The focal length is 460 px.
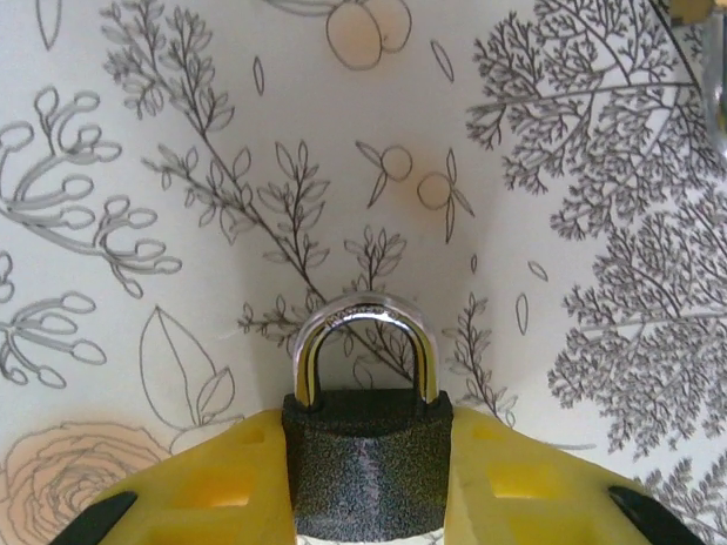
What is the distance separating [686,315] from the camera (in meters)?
0.10

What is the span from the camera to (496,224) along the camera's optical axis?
91 mm

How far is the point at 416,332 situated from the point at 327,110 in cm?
4.4

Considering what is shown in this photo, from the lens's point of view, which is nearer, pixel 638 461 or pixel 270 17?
pixel 270 17

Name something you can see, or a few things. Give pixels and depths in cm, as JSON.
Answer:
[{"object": "padlock", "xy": [367, 488], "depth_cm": 8.5}]

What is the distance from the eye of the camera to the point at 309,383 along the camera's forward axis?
87 millimetres

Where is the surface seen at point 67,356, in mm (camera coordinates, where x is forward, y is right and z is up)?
(84, -55, -16)

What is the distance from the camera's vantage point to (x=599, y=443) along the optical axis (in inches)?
4.33

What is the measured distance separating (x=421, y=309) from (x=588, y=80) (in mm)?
55

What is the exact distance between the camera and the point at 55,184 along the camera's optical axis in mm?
77

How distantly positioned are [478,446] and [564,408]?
40 millimetres

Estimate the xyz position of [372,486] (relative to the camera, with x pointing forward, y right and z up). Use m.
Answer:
(0.085, 0.002, -0.040)

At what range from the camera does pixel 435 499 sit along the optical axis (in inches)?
3.44

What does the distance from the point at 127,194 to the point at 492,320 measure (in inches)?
2.92

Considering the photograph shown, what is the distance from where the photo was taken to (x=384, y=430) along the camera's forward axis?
0.08 meters

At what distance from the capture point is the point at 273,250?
85 millimetres

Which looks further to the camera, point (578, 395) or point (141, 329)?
point (578, 395)
